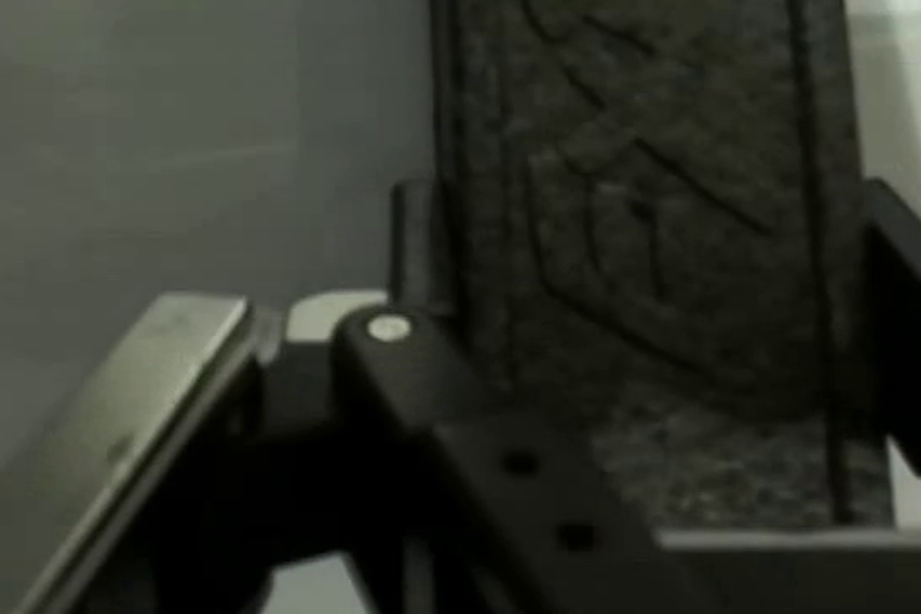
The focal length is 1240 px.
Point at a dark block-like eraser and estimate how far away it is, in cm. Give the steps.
Position in the image: (640, 2)
Edges: (440, 89), (849, 54)
Size in pixels = √((849 - 440)² + (89 - 54)²) = 410 px
Physical size ≈ 5.0 cm
Distance = focal length · physical size / size in pixels = 1240 · 5.0 / 410 = 15.1 cm
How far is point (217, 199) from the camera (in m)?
0.186
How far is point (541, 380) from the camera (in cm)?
14.3
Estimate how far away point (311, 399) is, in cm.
11.9
